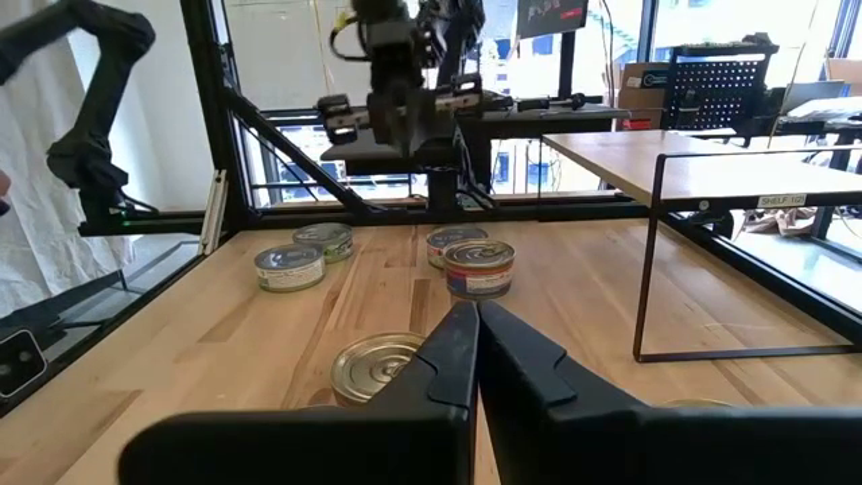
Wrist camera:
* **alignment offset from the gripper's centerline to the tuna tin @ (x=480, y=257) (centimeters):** right 3.4, down 13.6
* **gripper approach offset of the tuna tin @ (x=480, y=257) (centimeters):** 36.6
